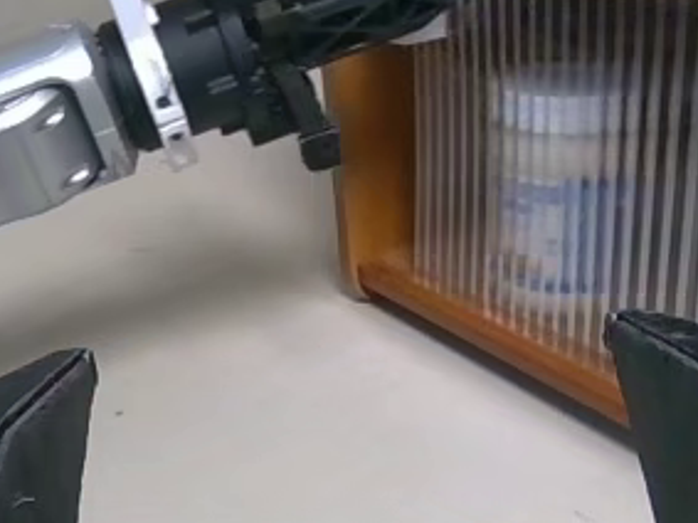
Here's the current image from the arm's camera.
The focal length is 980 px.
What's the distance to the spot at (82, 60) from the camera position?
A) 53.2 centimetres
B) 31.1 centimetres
B) 31.1 centimetres
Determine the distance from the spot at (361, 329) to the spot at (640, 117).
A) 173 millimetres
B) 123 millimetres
A) 173 millimetres
